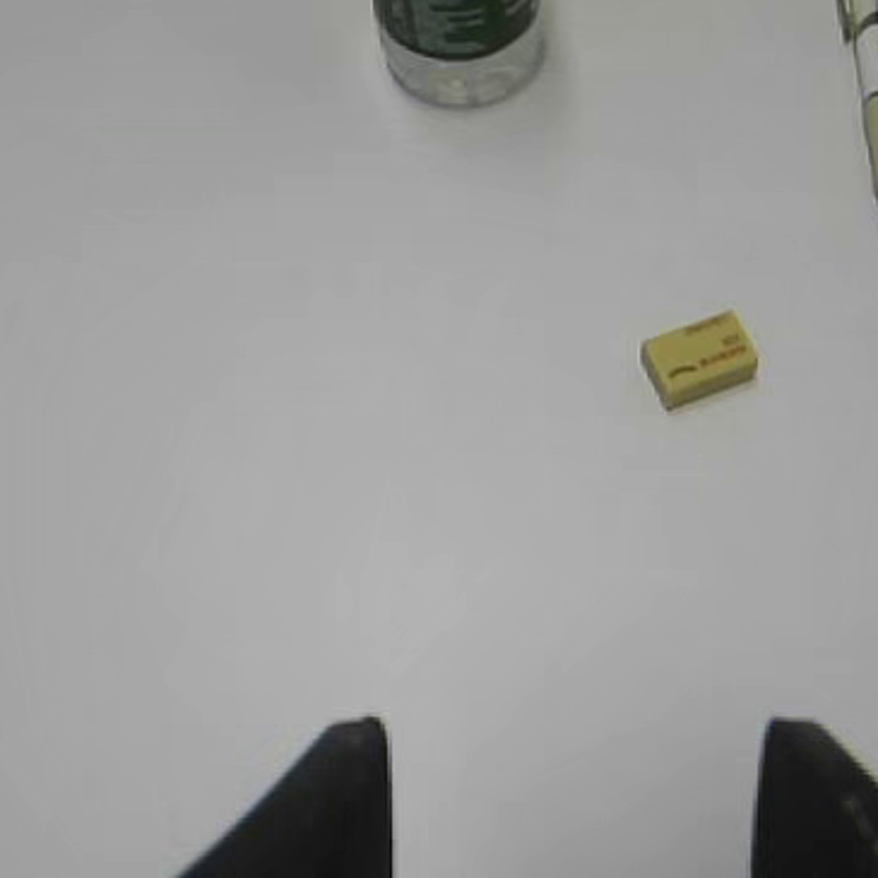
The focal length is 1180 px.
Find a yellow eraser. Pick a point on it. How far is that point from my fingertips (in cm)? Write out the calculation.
Where the fingertips would meet: pixel (571, 838), depth ≈ 12.0 cm
Yellow eraser: pixel (696, 362), depth ≈ 37.1 cm
Forward = object depth - fingertip depth = 37.1 - 12.0 = 25.1 cm
Right of the fingertips ≈ 4.5 cm
Down from the fingertips ≈ -7.5 cm
Straight-line distance = sqrt(forward^2 + right^2 + down^2) = sqrt(25.1^2 + 4.5^2 + (-7.5)^2) = 26.6 cm
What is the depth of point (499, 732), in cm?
33.0
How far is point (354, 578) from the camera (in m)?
0.349
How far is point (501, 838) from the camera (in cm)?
31.7
